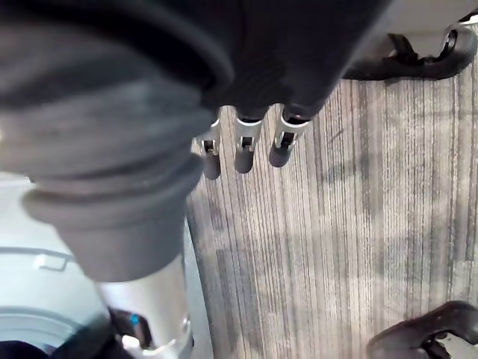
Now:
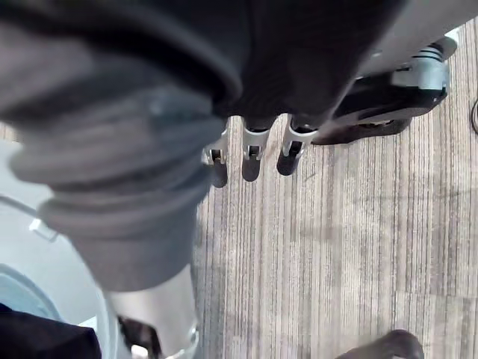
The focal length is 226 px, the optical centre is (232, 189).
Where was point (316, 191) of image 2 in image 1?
[346, 152]
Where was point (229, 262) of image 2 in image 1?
[254, 242]
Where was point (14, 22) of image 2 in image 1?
on the gripper
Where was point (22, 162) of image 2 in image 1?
on the gripper
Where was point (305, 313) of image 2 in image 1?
[342, 288]
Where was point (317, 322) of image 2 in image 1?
[357, 298]
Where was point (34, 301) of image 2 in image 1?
[55, 326]
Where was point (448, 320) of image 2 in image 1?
out of view
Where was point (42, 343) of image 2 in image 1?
out of view
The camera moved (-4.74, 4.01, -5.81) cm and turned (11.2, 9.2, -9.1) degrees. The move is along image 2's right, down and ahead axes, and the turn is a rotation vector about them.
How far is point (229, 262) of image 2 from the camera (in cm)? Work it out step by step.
Match in image 1: (254, 242)
Lens distortion: small
With the camera's turn undone = (254, 242) rotated by (-11.2, -9.2, 9.1) degrees = (205, 292)
Shift in y = 292 - 262 = 30 px
Pixels from centre = 292 - 189 = 103 px
Depth = (focal length × move down - pixels from centre × move ahead) / shift = (226 × 4.01 - 103 × (-5.81)) / 30 = (906.26 - (-598.43)) / 30 = 1504.69 / 30 = 50.2 cm
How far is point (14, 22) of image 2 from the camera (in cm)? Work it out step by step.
Match in image 1: it moves with the camera, so can't triangulate
Depth ≈ 2.8 cm
